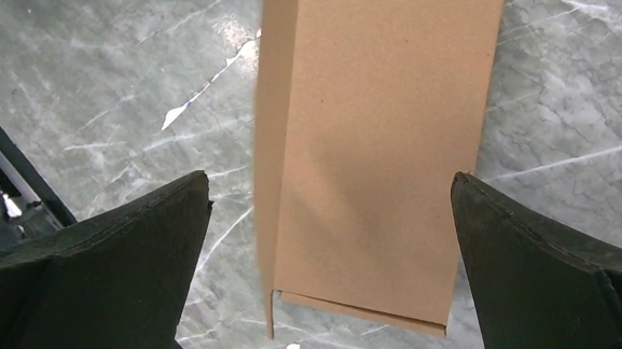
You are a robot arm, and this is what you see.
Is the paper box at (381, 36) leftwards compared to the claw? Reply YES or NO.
NO
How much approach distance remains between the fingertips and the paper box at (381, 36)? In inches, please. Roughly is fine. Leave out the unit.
3
